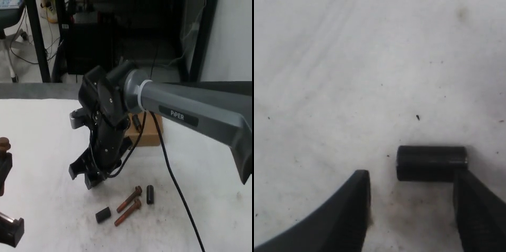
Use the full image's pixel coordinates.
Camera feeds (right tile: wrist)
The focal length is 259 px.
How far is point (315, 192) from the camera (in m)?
0.152
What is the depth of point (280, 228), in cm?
15.9
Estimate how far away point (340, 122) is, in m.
0.144
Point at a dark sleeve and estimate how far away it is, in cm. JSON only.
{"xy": [433, 162], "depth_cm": 12.2}
